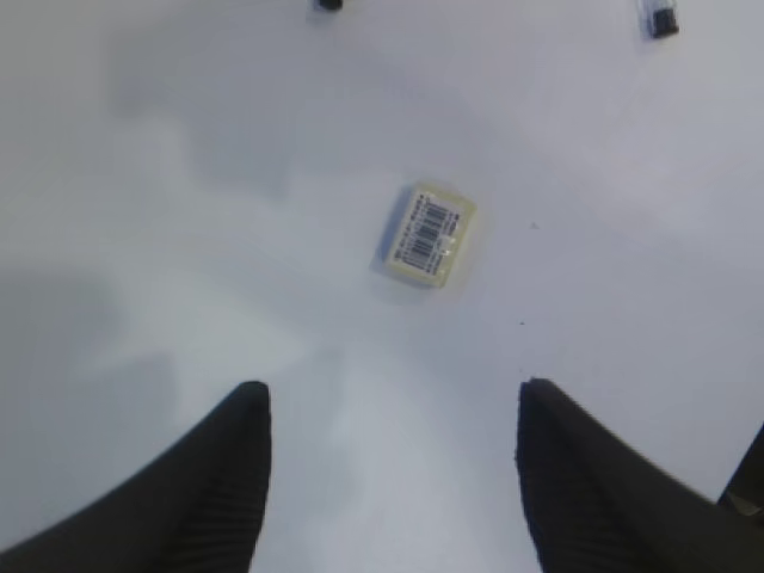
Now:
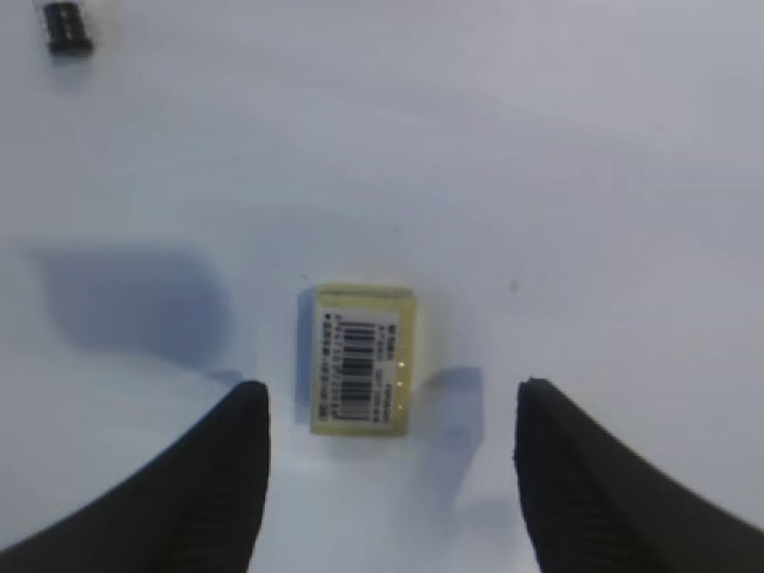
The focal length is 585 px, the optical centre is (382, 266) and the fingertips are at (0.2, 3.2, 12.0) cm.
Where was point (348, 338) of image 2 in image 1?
[429, 213]
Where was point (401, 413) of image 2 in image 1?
[444, 272]
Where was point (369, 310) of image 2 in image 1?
[447, 201]
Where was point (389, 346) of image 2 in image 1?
[451, 227]
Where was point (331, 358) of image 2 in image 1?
[414, 223]
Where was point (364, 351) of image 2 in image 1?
[436, 225]
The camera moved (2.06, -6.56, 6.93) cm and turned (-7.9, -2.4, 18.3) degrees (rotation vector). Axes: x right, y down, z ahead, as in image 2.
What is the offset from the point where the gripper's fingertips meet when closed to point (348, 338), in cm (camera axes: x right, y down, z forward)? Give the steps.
Match in image 1: (429, 213)
Lens distortion: small
Corrected for the turn = (429, 213) rotated by (7.9, 2.4, -18.3) degrees = (422, 115)
Parallax in y = 115 - 338 = -223 px
Pixels from centre = 115 - 266 = -151 px
Depth = (focal length · move down - pixels from centre · move ahead) / parallax = (585 · (-6.56) - (-151) · 6.93) / (-223) = (-3837.6 - (-1046.43)) / (-223) = -2791.17 / (-223) = 12.5 cm
Right of the camera = (x - centre x) · depth / focal length = (348 - 382) · 12.5 / 585 = -0.7 cm
Down from the camera = (y - centre y) · depth / focal length = (338 - 266) · 12.5 / 585 = 1.5 cm
From the fingertips = (right, down, depth) - fingertips = (-0.7, 1.5, 12.5) - (0.2, 3.2, 12.0) = (-0.9, -1.7, 0.5) cm
Between the fingers? maybe
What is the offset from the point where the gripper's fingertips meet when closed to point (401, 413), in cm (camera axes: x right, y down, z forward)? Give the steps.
Match in image 1: (444, 272)
Lens distortion: small
Corrected for the turn = (444, 272) rotated by (7.9, 2.4, -18.3) degrees = (455, 168)
Parallax in y = 168 - 413 = -245 px
Pixels from centre = 168 - 266 = -98 px
Depth = (focal length · move down - pixels from centre · move ahead) / parallax = (585 · (-6.56) - (-98) · 6.93) / (-245) = (-3837.6 - (-679.14)) / (-245) = -3158.46 / (-245) = 12.9 cm
Right of the camera = (x - centre x) · depth / focal length = (401 - 382) · 12.9 / 585 = 0.4 cm
Down from the camera = (y - centre y) · depth / focal length = (413 - 266) · 12.9 / 585 = 3.2 cm
From the fingertips = (right, down, depth) - fingertips = (0.4, 3.2, 12.9) - (0.2, 3.2, 12.0) = (0.2, 0.0, 0.9) cm
Between the fingers? maybe
